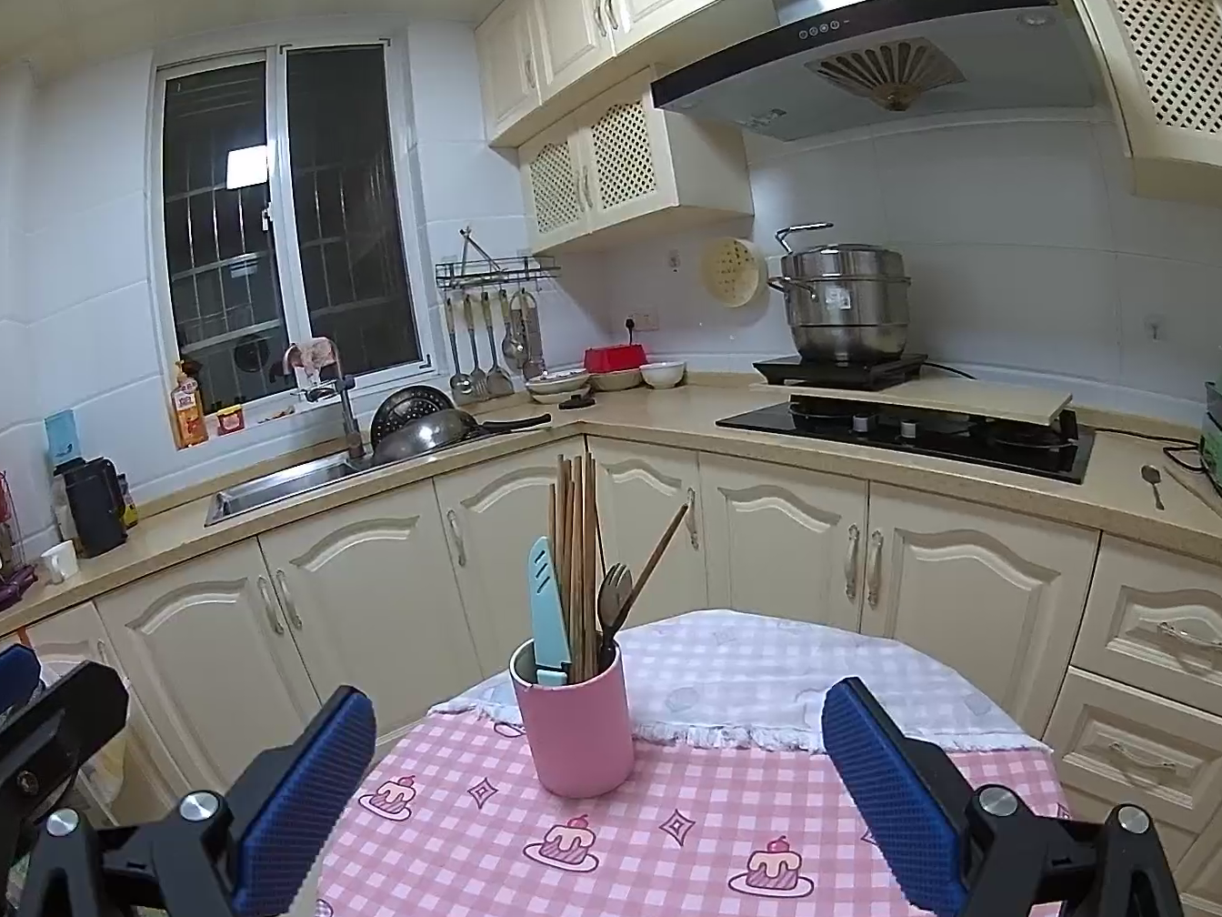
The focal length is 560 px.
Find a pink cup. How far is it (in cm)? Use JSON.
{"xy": [577, 729], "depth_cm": 37.4}
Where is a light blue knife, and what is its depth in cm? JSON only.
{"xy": [552, 647], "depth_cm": 41.8}
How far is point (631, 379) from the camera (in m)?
1.907
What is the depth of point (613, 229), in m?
1.567
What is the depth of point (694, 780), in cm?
39.8
